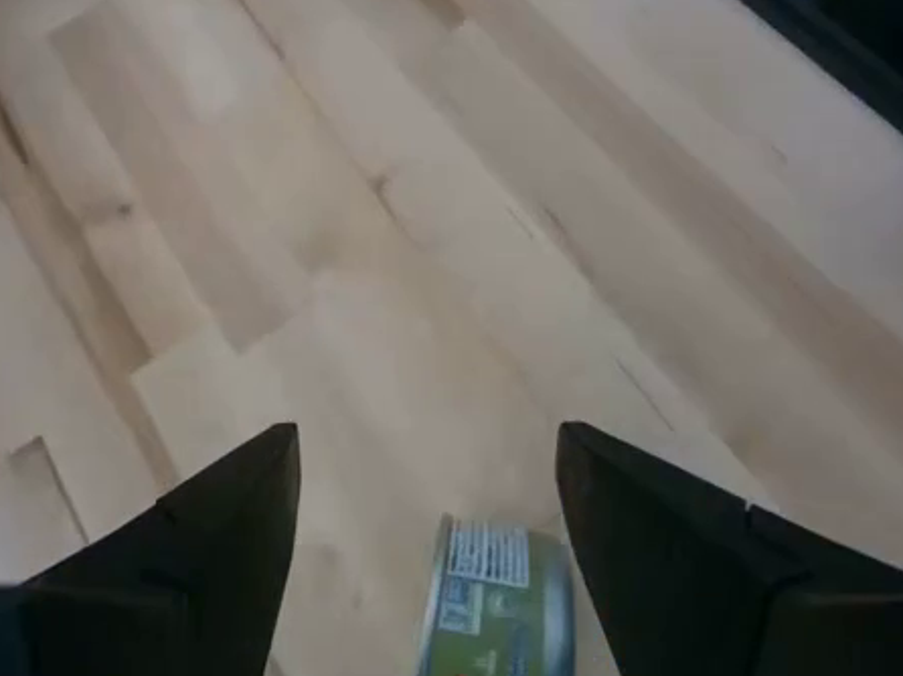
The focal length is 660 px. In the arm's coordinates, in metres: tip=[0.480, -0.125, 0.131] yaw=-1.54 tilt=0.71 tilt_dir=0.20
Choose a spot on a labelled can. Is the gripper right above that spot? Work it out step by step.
Labelled can: pixel (499, 608)
Spot straight below the gripper: (457, 514)
Offset right in the image ≈ 0.012 m
Offset up in the image ≈ -0.030 m
Image right, in the arm's axes = (cos(yaw), sin(yaw)) = (cos(-1.54), sin(-1.54)) = (0.031, -1.000)
Image up, in the arm's axes = (-sin(yaw), cos(yaw)) = (1.000, 0.031)
Move = offset right · image right + offset up · image up = 0.012 · (0.031, -1.000) + (-0.030) · (1.000, 0.031) = (-0.030, -0.013) m
New position = tip + move = (0.480, -0.125) + (-0.030, -0.013) = (0.450, -0.138) m
Length of the move = √((-0.030)² + (-0.013)²) = 0.033 m
Lined up (within 0.02 m)? 0.033 ≥ 0.02, so no
